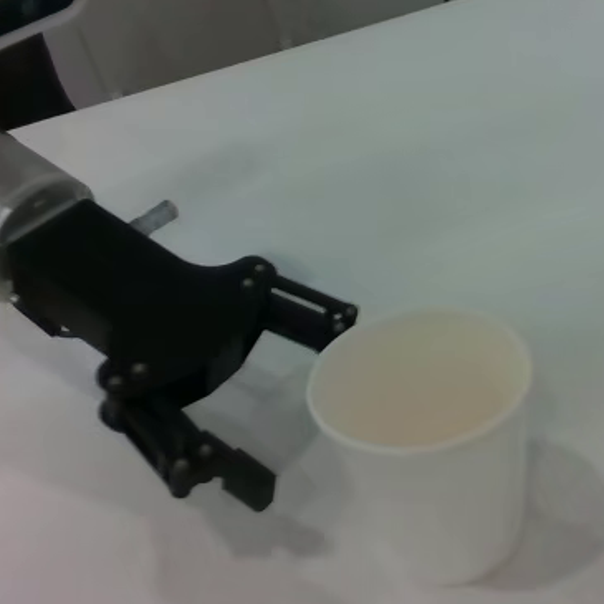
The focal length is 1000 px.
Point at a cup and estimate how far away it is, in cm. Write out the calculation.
Position in the image: (417, 393)
Endpoints: (409, 571), (424, 310)
Size in the image = sqrt((424 - 409)^2 + (571 - 310)^2) = 261 px
Real size: about 10.0 cm
Distance from the camera = focal length * real size / size in the image = 1000 * 10.0 / 261 = 38.3 cm
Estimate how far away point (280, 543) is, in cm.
40.6
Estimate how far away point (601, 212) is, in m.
0.552
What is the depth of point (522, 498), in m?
0.373
